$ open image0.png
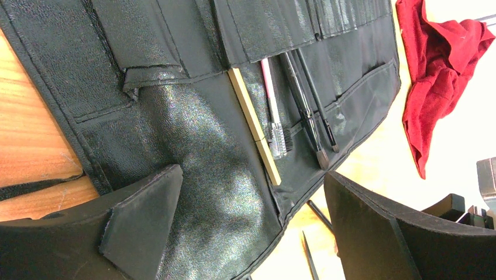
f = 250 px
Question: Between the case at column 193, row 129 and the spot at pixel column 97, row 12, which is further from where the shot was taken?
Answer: the case at column 193, row 129

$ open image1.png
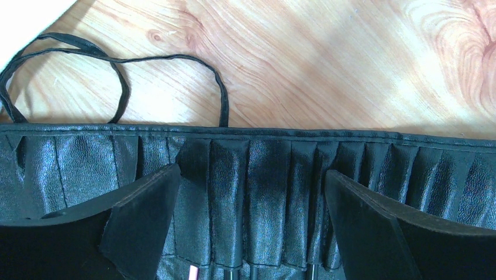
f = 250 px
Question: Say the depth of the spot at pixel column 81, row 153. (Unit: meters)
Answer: 0.145 m

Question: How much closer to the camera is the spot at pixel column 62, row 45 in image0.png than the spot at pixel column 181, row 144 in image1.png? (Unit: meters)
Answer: 0.032 m

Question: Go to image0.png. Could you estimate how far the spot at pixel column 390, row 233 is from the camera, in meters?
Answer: 0.076 m

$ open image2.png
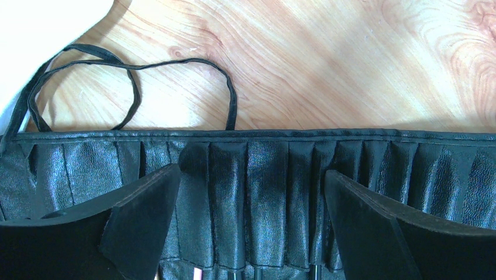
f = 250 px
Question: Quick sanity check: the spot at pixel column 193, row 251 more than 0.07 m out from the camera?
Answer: yes

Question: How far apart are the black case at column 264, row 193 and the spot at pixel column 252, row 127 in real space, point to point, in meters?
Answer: 0.038 m

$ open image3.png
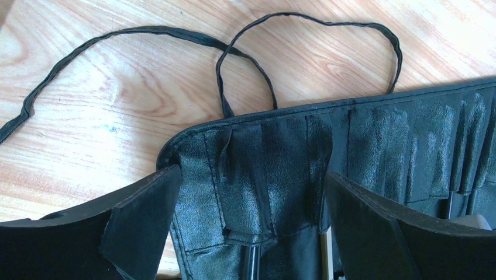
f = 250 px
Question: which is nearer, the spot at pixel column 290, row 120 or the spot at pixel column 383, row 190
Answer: the spot at pixel column 290, row 120

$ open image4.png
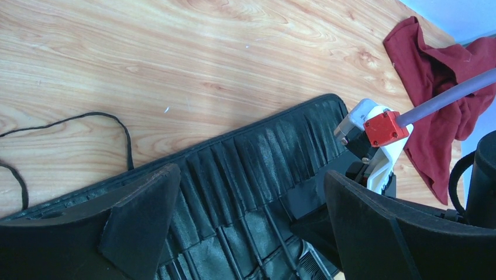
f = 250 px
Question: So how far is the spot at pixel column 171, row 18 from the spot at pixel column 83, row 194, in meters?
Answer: 0.187 m

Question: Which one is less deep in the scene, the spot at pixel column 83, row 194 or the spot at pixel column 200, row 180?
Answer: the spot at pixel column 83, row 194

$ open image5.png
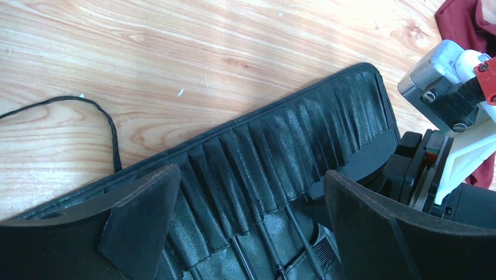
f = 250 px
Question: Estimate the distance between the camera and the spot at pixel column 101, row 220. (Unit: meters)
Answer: 0.072 m

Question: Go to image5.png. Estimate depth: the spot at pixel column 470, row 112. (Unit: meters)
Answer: 0.122 m

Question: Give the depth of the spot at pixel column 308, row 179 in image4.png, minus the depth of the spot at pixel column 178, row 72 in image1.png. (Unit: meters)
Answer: 0.184 m

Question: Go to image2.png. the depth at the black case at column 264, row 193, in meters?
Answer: 0.143 m

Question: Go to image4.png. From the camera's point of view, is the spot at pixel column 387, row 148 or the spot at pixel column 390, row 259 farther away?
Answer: the spot at pixel column 387, row 148

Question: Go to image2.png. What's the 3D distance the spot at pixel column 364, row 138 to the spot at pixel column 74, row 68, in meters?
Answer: 0.172 m

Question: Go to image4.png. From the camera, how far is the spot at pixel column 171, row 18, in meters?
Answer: 0.258 m

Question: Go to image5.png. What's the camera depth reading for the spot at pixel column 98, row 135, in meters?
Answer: 0.167 m

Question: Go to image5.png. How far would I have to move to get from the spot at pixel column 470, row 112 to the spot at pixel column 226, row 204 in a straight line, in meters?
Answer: 0.165 m

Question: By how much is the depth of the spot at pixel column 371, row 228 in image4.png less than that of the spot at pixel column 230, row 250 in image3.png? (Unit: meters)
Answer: 0.085 m

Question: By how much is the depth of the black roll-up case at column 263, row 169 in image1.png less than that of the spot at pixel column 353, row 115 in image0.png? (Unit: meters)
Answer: 0.145 m

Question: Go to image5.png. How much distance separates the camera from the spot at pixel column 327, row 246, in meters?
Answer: 0.261 m

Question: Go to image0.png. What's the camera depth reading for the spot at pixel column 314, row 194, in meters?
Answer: 0.259 m

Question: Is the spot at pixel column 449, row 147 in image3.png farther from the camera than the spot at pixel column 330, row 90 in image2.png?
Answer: yes

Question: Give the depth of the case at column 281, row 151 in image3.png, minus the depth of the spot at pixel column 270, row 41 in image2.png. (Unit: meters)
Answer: 0.023 m

